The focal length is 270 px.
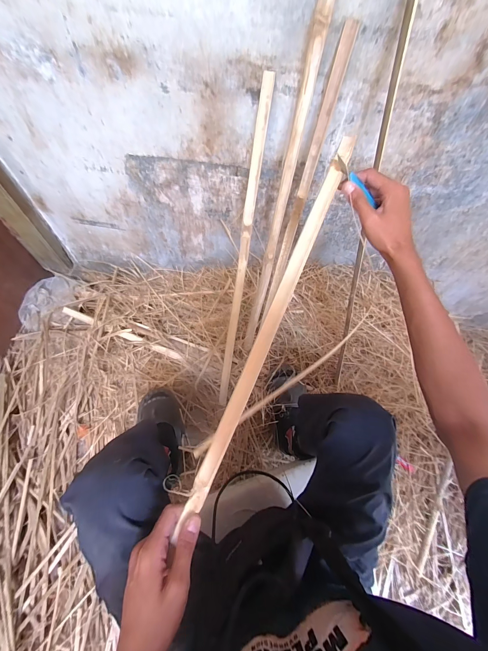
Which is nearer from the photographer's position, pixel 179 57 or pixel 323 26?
pixel 323 26

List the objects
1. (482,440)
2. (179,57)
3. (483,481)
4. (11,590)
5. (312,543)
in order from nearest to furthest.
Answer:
(483,481) → (482,440) → (312,543) → (179,57) → (11,590)

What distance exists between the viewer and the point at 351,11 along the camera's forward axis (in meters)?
0.452

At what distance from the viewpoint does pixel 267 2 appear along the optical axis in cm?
45.9

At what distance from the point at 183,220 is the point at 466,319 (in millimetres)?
1202

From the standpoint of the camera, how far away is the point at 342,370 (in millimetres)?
907

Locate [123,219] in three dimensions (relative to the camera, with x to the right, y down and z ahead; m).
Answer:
(-0.415, -0.363, 0.926)

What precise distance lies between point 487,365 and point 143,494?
1.273 meters

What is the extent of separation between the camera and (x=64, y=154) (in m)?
0.749

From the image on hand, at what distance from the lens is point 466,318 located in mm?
1135

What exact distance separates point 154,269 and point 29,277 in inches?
18.57

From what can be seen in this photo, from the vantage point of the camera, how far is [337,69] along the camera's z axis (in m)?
0.496

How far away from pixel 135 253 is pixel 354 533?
3.520 ft

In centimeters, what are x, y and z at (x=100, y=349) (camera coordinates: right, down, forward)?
(-49.5, 8.3, 93.4)

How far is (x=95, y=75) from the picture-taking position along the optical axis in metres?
0.580

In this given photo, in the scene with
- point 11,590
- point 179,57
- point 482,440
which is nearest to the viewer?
point 482,440

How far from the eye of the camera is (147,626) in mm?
275

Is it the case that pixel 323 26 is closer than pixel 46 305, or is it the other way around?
pixel 323 26

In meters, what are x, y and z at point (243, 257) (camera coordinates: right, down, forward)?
(0.000, -0.173, 0.691)

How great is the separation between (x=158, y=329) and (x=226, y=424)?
26.68 inches

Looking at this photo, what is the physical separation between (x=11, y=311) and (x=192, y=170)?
855mm

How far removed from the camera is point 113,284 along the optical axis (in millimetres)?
1073

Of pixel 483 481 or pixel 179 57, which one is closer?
pixel 483 481
